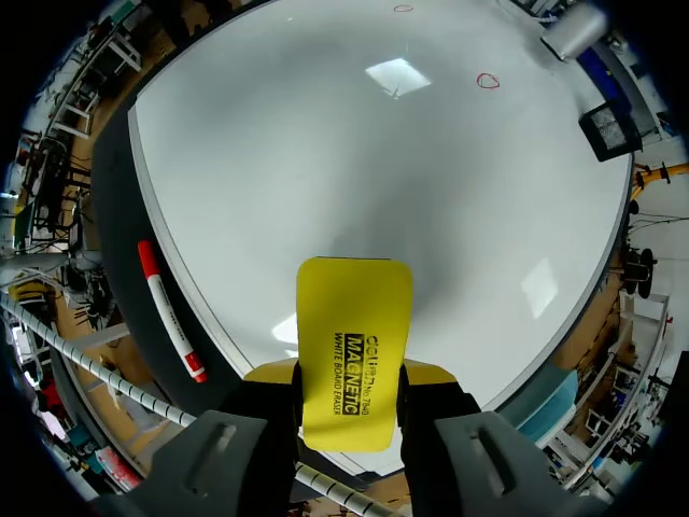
**Next: the spot at column 245, row 151 or the yellow eraser at column 354, row 367, which is closer to the camera?**
the yellow eraser at column 354, row 367

**If you stretched a string from the spot at column 515, row 387 straight to the yellow eraser at column 354, row 367, how long would it be? Roughly is fine.**
20 centimetres

**Determine the distance from the spot at column 245, row 151 to the spot at column 501, row 107. Roughly is fine.**
24 centimetres

**does the spot at column 212, row 201 exceed 21 centimetres in distance from the camera**
no

**Camera distance of the spot at column 299, row 248? Roughly is fine.**
15 centimetres

**What is the Euclidean distance between the spot at column 192, row 261 and the spot at column 219, row 358? Roughly is fine.**
9 centimetres

**How far is the spot at column 219, row 358 from where the picture was taken? Roughly is fine.**
16 centimetres

